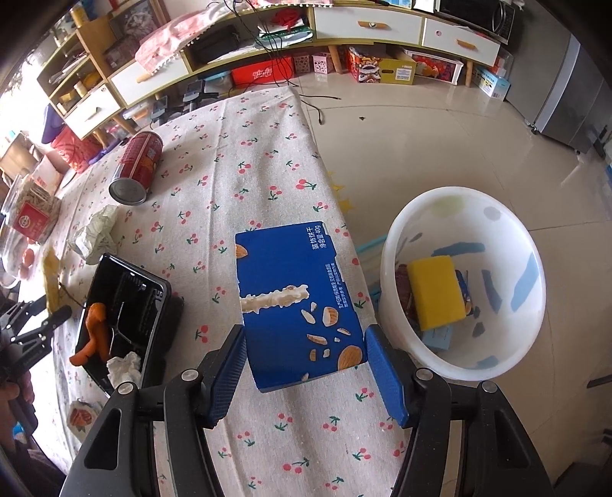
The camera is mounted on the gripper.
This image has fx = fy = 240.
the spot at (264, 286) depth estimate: 120 mm
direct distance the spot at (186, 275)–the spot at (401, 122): 826 mm
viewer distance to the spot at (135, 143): 194 mm
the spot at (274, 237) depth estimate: 135 mm
